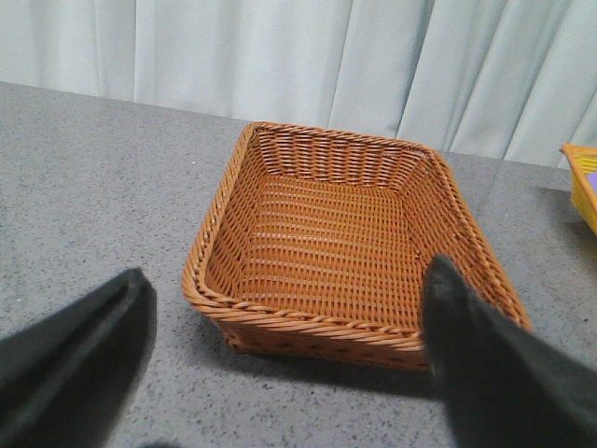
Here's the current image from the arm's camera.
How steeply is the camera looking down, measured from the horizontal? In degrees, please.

32

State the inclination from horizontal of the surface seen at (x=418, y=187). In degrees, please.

67

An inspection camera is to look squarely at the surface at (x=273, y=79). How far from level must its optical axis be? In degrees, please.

2

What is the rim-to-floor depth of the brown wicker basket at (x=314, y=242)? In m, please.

0.056

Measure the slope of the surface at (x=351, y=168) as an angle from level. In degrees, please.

75

